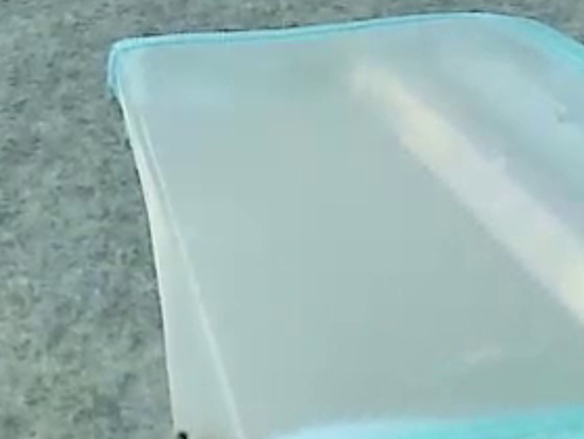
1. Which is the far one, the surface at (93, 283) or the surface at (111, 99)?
surface at (111, 99)
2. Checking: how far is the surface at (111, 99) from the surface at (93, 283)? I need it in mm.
72
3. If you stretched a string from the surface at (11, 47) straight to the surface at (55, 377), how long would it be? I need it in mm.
134
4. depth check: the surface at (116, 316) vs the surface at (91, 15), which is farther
surface at (91, 15)
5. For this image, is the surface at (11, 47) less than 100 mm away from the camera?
Nope.
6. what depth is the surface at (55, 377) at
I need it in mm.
230
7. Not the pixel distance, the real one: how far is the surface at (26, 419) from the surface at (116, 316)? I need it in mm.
34
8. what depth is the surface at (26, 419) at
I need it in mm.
223
